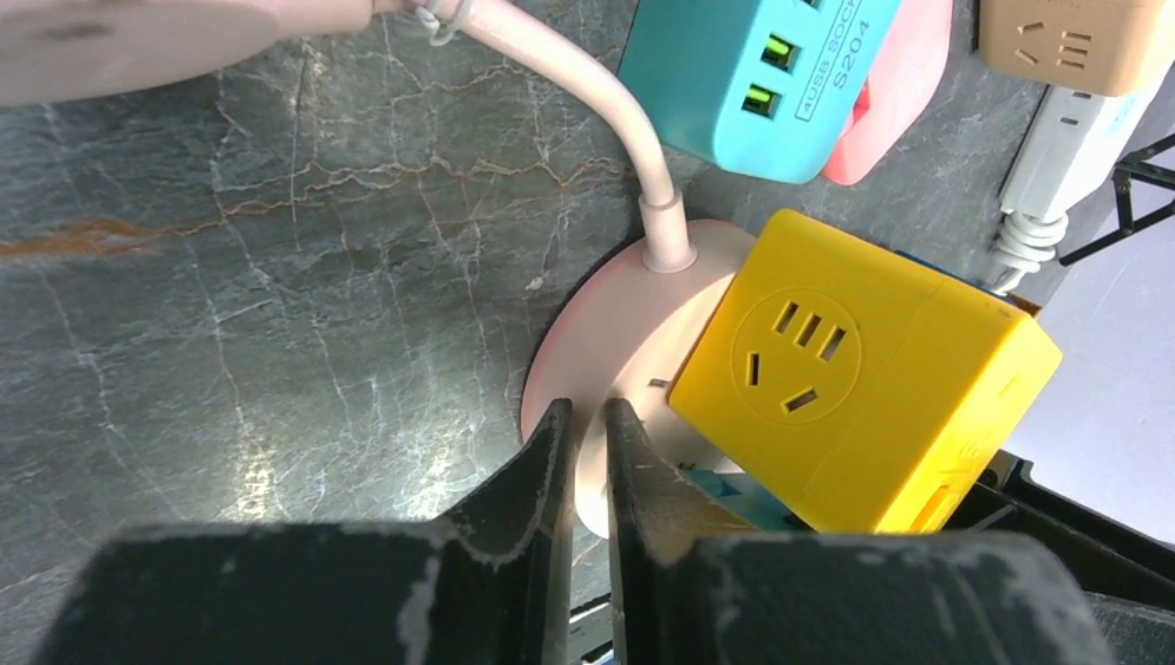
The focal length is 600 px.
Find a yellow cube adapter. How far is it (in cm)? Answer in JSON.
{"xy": [866, 373], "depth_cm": 12.0}
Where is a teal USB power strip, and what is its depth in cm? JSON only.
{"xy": [744, 69], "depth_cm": 11.4}
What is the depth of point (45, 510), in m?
0.10
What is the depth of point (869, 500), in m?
0.12
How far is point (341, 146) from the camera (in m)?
0.10
